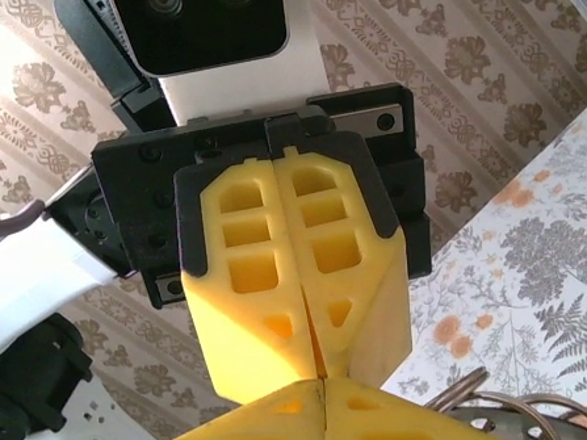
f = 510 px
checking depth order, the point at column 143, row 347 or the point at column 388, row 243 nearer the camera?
The point at column 388, row 243.

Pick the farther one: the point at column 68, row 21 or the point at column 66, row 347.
The point at column 66, row 347.

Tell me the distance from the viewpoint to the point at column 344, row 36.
0.688 meters.

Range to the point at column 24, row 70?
0.681 meters.

